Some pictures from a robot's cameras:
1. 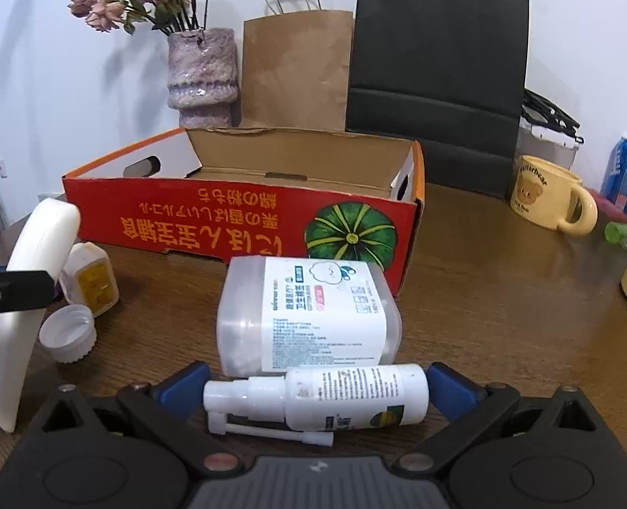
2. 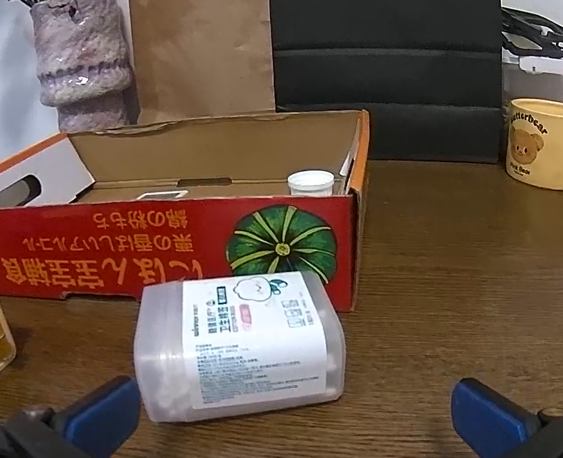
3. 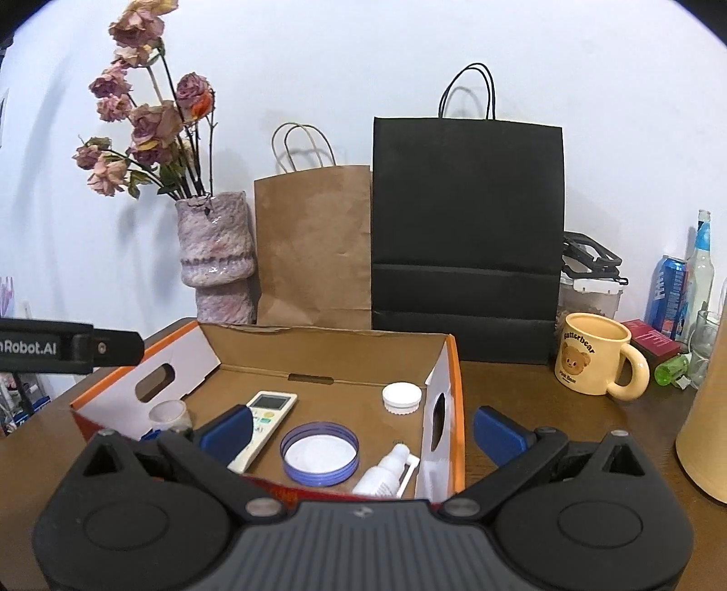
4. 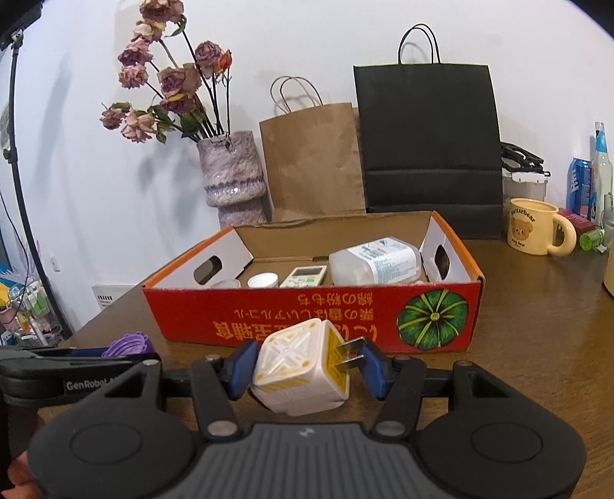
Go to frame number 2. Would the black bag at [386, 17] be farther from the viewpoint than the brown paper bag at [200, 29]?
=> no
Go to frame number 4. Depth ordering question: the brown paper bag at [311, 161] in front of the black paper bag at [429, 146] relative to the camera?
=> no
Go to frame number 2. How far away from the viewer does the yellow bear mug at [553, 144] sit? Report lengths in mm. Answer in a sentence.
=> I'd say 402 mm.
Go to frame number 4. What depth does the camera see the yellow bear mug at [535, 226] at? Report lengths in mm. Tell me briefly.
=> Roughly 342 mm from the viewpoint.
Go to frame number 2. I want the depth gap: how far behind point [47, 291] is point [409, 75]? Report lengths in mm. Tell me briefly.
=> About 193 mm further away.
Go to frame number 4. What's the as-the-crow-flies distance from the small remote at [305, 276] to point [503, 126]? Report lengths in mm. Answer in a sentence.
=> The distance is about 535 mm.
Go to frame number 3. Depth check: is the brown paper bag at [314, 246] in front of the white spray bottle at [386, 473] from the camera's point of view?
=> no
